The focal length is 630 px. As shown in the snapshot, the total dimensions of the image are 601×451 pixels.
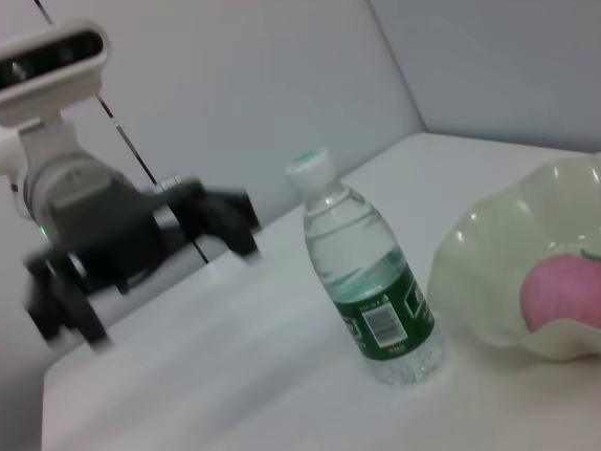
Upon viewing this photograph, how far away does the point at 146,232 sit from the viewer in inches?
13.53

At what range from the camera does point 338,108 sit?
0.886 meters

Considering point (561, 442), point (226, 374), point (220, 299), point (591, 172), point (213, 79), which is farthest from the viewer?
point (213, 79)

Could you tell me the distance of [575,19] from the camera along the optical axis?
557 millimetres

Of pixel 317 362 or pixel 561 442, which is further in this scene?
pixel 317 362

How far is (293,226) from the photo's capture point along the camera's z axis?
827 mm

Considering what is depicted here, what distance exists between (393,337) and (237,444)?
156mm

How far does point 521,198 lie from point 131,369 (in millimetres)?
440

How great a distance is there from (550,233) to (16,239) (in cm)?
61.6

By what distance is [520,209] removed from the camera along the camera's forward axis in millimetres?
500

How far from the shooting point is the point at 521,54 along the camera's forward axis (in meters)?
0.646

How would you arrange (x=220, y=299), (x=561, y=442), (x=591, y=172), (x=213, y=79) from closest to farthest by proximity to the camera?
(x=561, y=442), (x=591, y=172), (x=220, y=299), (x=213, y=79)

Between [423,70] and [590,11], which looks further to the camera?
[423,70]

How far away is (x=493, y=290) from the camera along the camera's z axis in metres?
0.469

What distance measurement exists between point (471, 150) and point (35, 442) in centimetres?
67.7

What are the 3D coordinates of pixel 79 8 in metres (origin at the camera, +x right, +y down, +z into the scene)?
(-0.260, -0.254, 0.763)

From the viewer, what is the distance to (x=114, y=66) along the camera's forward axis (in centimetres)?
79.1

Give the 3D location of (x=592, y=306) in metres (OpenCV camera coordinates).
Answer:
(0.168, 0.047, 0.365)

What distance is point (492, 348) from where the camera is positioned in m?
0.442

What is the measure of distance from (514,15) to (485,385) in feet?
1.255

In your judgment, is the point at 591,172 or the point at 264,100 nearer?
the point at 591,172

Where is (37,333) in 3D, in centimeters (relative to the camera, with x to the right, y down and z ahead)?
(-33.5, 13.7, 82.1)

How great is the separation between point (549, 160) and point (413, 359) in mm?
313
